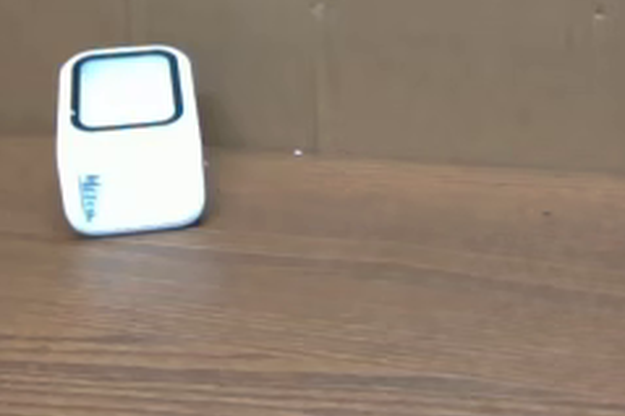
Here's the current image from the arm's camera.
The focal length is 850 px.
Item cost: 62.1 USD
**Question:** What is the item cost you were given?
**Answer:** 62.1 USD

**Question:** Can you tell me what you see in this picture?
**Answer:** I see a small white object with rounded corners, a dark-bordered square panel and some dark lettering, standing on the left of a brown wood-grain surface against a plain brown background.

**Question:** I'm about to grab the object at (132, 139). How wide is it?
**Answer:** 3.5 inches wide.

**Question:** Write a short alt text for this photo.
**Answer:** A white rounded device with a dark-framed panel stands on a wooden surface in front of a brown backdrop.

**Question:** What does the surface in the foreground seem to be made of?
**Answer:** Wood or wood-effect material

